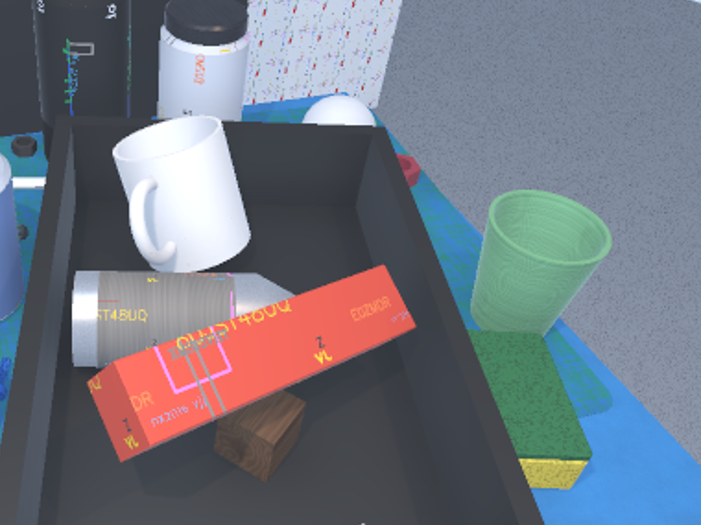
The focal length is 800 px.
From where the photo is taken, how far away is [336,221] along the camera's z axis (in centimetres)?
67.1

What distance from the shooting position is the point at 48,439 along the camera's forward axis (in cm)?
45.8

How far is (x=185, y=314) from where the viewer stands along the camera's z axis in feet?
1.581

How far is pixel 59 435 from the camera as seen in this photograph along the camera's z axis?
1.514 feet

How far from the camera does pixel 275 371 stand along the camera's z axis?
0.427 m

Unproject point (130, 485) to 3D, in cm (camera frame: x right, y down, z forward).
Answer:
(-12.6, 12.9, 44.7)

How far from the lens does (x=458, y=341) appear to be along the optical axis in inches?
19.10

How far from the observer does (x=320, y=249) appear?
0.640m

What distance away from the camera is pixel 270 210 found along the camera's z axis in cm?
66.7

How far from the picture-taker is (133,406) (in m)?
0.366
